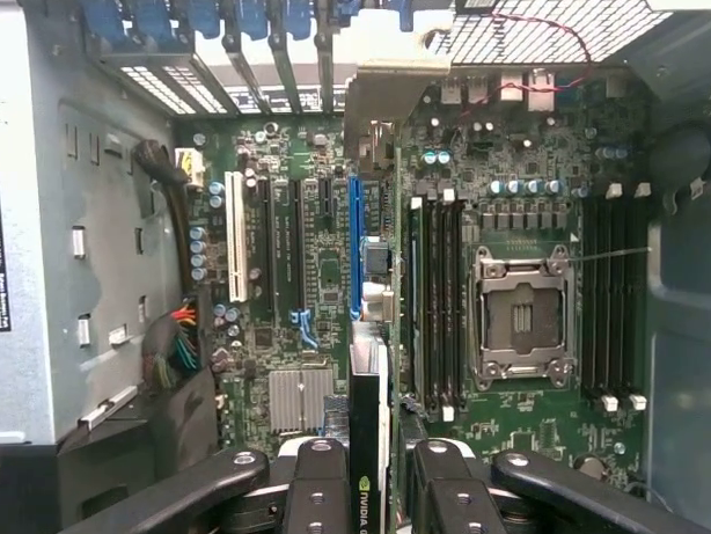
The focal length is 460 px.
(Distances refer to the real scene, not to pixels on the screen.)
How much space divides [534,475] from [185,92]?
249 millimetres

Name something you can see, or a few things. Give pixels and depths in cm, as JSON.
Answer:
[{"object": "empty processor socket", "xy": [525, 316], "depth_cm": 32.3}, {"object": "gpu", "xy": [369, 450], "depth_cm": 11.8}, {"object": "motherboard", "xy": [317, 323], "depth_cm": 31.8}]

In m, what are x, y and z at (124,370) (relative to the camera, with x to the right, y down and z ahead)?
(-0.118, 0.052, 0.229)

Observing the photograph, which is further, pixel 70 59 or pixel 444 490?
pixel 70 59

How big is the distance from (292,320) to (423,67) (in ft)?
0.73

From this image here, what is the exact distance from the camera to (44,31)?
0.17 meters

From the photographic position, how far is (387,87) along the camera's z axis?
115mm

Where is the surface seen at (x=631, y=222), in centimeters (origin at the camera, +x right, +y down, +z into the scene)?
(19.4, -3.1, 32.0)

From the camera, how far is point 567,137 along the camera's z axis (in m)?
0.32

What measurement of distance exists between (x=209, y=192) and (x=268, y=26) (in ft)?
0.46

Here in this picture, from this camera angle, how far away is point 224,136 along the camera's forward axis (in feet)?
1.01

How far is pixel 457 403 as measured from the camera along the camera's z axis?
0.32 metres

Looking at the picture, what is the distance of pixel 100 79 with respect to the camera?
0.21 meters

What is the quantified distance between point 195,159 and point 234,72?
83mm

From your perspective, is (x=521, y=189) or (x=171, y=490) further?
(x=521, y=189)

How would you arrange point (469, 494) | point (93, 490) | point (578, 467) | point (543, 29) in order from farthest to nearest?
1. point (578, 467)
2. point (543, 29)
3. point (93, 490)
4. point (469, 494)

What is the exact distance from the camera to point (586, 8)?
205 millimetres

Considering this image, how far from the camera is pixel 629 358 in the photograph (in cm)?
32.5
